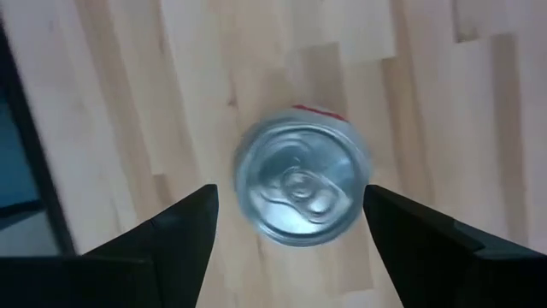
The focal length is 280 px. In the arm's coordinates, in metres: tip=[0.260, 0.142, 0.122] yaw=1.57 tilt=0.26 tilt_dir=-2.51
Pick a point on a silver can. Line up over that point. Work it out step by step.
Silver can: pixel (301, 179)
Going straight down, the gripper lands at: (299, 195)
Gap right in the picture ≈ 0.000 m
Gap up in the picture ≈ 0.007 m
Picture right, in the arm's axes = (cos(yaw), sin(yaw)) = (cos(1.57), sin(1.57)) = (0.001, 1.000)
Picture up, in the arm's axes = (-sin(yaw), cos(yaw)) = (-1.000, 0.001)
Move = gap right × picture right + gap up × picture up = 0.000 × (0.001, 1.000) + 0.007 × (-1.000, 0.001) = (-0.007, 0.000) m
Target = tip + move = (0.260, 0.142) + (-0.007, 0.000) = (0.253, 0.142) m
Length of the move = √((-0.007)² + 0.000²) = 0.007 m
Lined up before the move (within 0.02 m)? 0.007 < 0.02, so yes
